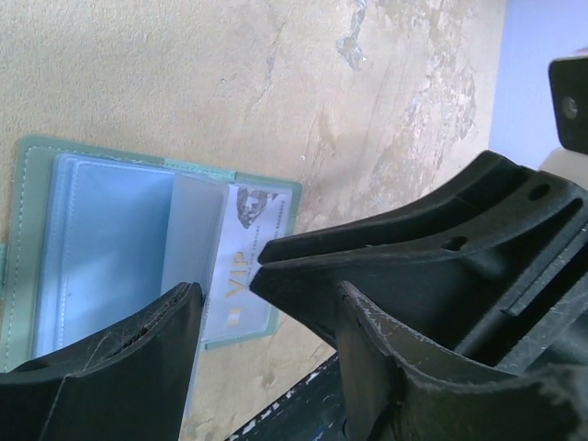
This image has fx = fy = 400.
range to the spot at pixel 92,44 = 0.154 m.
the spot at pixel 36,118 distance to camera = 0.144 m.
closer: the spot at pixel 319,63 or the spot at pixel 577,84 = The spot at pixel 577,84.
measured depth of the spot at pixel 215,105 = 0.203 m.
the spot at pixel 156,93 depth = 0.178 m.
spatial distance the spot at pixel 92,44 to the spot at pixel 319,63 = 0.145 m.
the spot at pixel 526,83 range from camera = 0.532 m.
